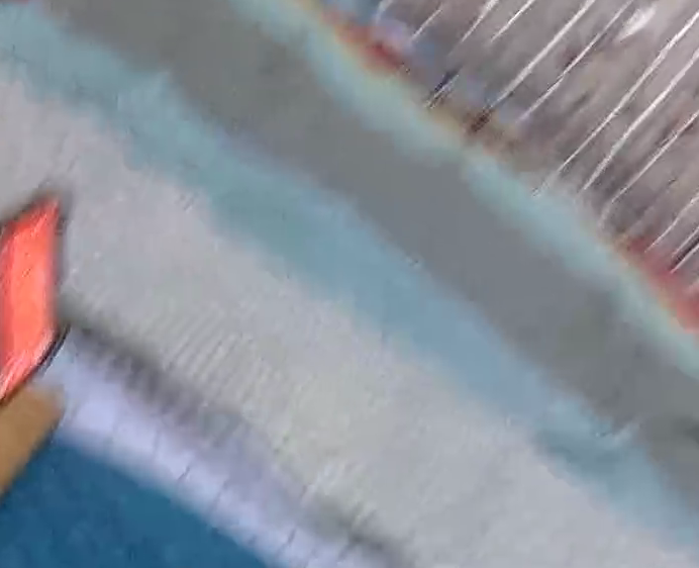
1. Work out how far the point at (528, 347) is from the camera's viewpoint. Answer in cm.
Around 71 centimetres.
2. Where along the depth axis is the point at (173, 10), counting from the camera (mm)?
Around 760 millimetres.
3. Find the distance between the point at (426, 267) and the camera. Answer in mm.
Around 696 millimetres.
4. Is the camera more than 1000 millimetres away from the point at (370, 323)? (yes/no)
No.
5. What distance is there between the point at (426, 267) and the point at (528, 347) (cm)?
Around 12 centimetres.
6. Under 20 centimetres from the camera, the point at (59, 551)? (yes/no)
No.
